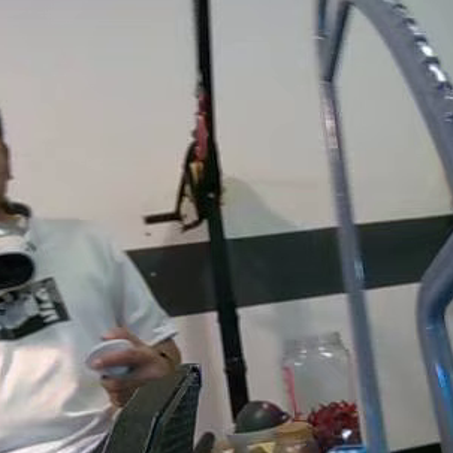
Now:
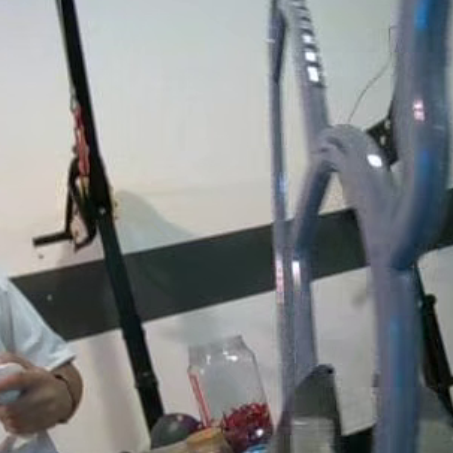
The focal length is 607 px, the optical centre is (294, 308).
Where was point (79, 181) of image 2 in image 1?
[195, 165]
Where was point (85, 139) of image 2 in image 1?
[205, 125]
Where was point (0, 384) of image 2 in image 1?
[112, 359]
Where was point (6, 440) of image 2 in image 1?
[108, 409]
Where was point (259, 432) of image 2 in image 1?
[346, 432]
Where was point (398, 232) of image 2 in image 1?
moved
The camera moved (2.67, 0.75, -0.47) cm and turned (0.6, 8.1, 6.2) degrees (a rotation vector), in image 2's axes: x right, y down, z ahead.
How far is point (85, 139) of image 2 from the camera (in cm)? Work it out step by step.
Match in image 1: (205, 125)
Lens distortion: small
With the camera's turn undone = (205, 125) rotated by (-0.6, -8.1, -6.2) degrees = (96, 142)
Shift in x = 96 − 85 = 11 px
Pixels from centre = 96 − 294 = -198 px
Depth = (focal length × move right − pixels from centre × move ahead) / shift = (607 × 2.67 − (-198) × (-0.47)) / 11 = (1620.69 − 93.06) / 11 = 1527.63 / 11 = 138.9 cm
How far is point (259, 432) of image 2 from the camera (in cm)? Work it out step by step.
Match in image 1: (346, 432)
Lens distortion: small
With the camera's turn undone = (346, 432) rotated by (-0.6, -8.1, -6.2) degrees = (274, 436)
Shift in x = 274 − 259 = 15 px
Pixels from centre = 274 − 294 = -20 px
Depth = (focal length × move right − pixels from centre × move ahead) / shift = (607 × 2.67 − (-20) × (-0.47)) / 15 = (1620.69 − 9.4) / 15 = 1611.29 / 15 = 107.4 cm
